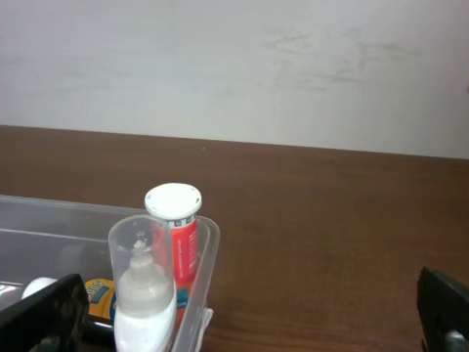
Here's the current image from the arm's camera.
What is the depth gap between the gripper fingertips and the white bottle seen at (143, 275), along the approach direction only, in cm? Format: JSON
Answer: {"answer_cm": 4.9}
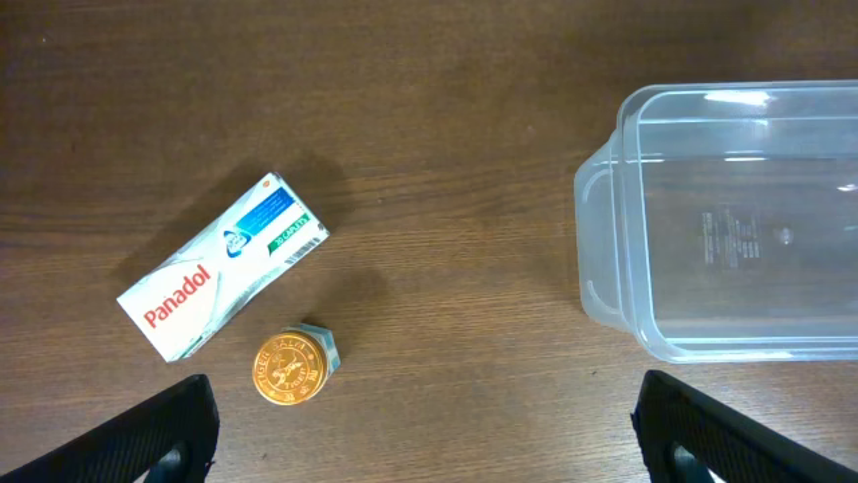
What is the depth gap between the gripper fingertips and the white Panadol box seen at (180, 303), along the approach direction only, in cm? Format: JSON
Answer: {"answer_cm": 14.2}
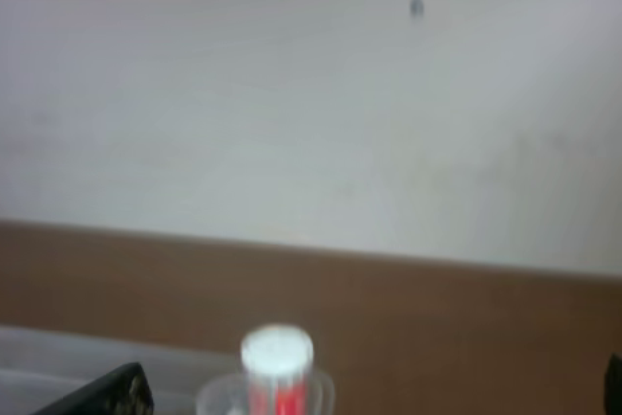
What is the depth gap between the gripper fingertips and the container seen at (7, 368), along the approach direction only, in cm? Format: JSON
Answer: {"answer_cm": 14.4}
